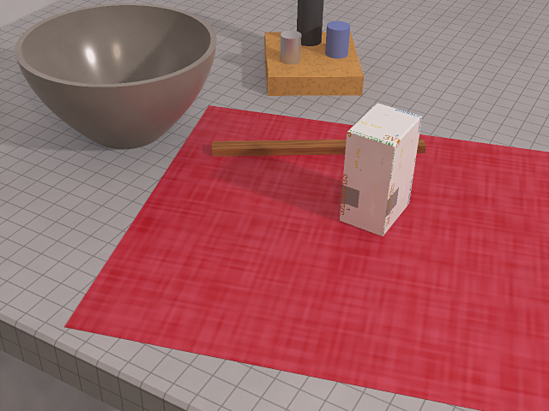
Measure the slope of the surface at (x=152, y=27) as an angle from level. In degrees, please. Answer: 73
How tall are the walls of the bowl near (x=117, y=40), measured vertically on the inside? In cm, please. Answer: 6.1
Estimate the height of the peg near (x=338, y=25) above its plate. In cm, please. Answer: 2.3
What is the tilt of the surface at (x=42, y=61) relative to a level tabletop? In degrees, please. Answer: 66
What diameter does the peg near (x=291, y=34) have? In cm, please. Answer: 1.5
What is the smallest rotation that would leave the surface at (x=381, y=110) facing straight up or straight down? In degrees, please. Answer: 0
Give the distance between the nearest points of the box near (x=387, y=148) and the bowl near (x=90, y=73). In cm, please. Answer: 10.7
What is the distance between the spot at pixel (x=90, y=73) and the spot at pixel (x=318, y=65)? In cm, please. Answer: 16.6
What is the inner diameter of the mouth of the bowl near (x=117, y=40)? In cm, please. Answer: 11.7
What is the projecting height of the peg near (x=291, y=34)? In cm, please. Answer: 2.1
